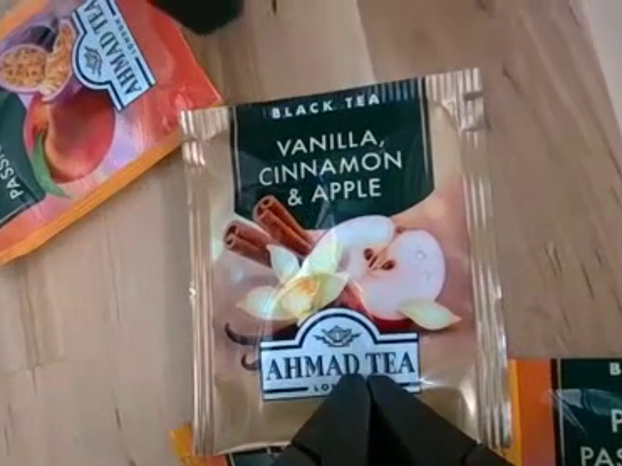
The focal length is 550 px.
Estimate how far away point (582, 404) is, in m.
0.09
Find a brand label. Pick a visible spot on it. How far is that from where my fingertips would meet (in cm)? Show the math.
Where the fingertips would meet: pixel (374, 394), depth ≈ 10.9 cm
Brand label: pixel (339, 346), depth ≈ 9.6 cm
Forward = object depth - fingertip depth = 9.6 - 10.9 = -1.3 cm
Right of the fingertips ≈ -0.7 cm
Down from the fingertips ≈ -1.1 cm
Straight-line distance = √(forward² + right² + down²) = √((-1.3)² + (-0.7)² + (-1.1)²) = 1.8 cm
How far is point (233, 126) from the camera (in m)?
0.10
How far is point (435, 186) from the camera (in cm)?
9.5
